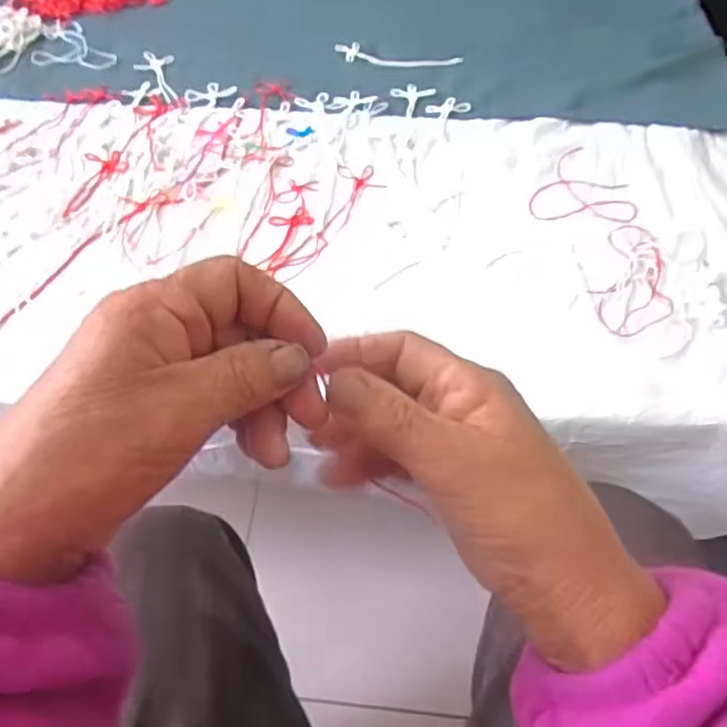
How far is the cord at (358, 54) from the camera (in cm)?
87.6
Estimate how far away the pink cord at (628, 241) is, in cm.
68.1
